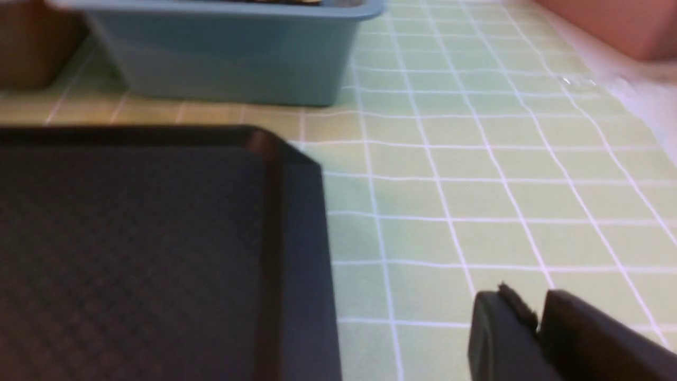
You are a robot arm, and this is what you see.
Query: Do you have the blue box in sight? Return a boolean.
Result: True
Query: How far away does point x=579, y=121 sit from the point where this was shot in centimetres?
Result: 38.0 cm
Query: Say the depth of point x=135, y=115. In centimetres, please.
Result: 37.2 cm
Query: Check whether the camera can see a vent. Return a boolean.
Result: False
